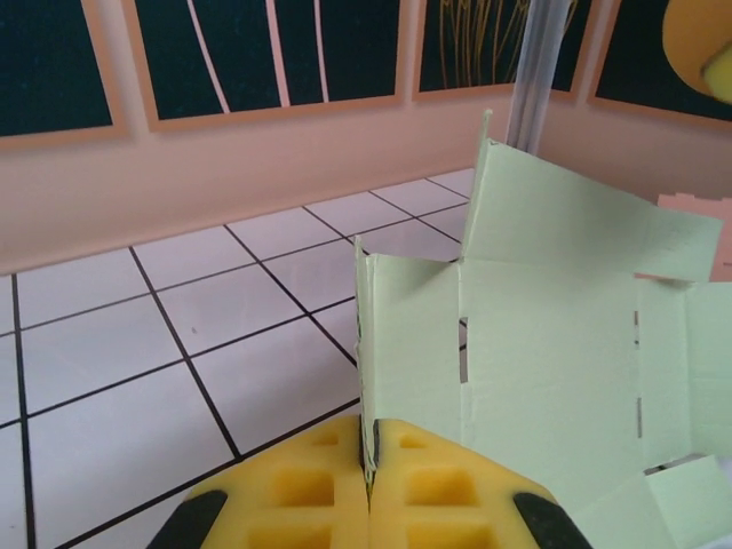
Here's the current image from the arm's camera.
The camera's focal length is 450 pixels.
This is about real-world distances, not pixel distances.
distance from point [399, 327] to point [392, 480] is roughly 6 cm
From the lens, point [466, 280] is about 14 cm away.
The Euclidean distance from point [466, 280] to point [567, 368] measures 8 cm.
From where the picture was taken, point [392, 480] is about 7 cm away.
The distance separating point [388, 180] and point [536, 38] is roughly 33 cm.
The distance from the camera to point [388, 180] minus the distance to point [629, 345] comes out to 45 cm.
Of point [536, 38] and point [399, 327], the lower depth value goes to point [399, 327].
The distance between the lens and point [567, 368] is 18 cm.
